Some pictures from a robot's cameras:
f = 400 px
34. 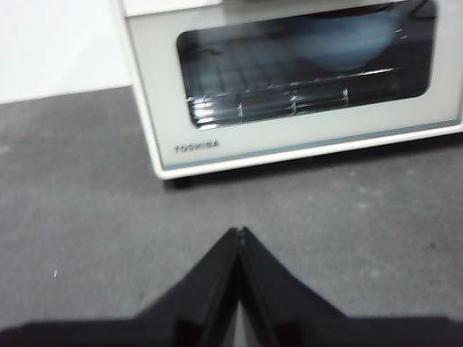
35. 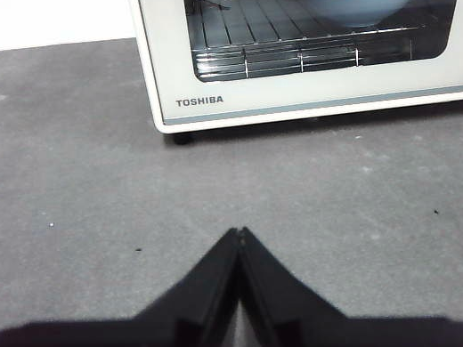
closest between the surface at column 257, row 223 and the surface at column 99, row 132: The surface at column 257, row 223
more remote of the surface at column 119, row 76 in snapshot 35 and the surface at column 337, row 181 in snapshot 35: The surface at column 119, row 76 in snapshot 35
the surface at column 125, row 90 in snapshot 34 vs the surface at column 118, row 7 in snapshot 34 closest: The surface at column 118, row 7 in snapshot 34
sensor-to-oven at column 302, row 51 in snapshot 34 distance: 336mm
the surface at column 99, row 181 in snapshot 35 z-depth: 354mm
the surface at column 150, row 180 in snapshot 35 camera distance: 350mm
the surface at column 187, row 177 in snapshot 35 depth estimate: 349mm
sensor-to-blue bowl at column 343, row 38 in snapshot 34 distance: 334mm
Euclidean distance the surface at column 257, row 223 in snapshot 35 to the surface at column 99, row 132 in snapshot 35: 216mm
